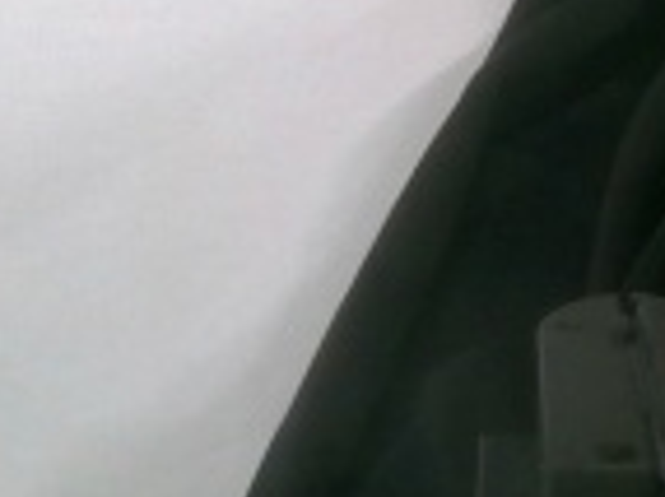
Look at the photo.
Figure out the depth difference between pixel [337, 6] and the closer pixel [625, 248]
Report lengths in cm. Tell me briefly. Relative to the camera, pixel [337, 6] is deeper than pixel [625, 248] by 6.5 centimeters.
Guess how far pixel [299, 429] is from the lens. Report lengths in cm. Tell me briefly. Pixel [299, 429] has a depth from the camera of 17.1 centimeters.
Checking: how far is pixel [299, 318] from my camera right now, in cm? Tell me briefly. The range from the camera to pixel [299, 318] is 19.0 centimeters.
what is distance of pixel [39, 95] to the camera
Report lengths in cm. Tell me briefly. The range from the camera to pixel [39, 95] is 21.7 centimeters.
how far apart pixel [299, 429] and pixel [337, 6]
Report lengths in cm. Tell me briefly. As the crow flies, pixel [299, 429] to pixel [337, 6] is 11.0 centimeters.
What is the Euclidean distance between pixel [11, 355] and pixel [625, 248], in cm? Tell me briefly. The real-world distance between pixel [11, 355] and pixel [625, 248] is approximately 10.7 centimeters.
